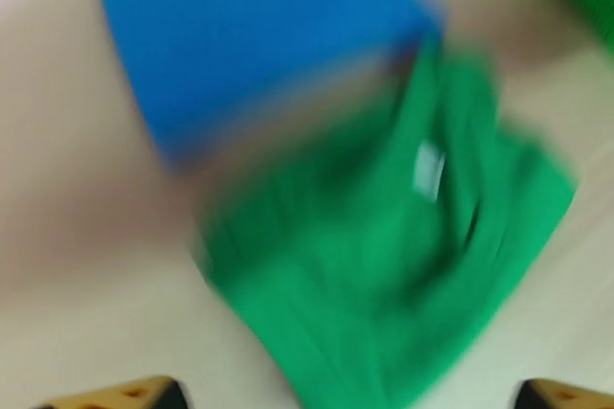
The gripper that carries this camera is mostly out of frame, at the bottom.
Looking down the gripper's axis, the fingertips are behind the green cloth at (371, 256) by 0.134 meters.
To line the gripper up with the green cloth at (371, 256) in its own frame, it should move 0.012 meters right and 0.045 meters down.
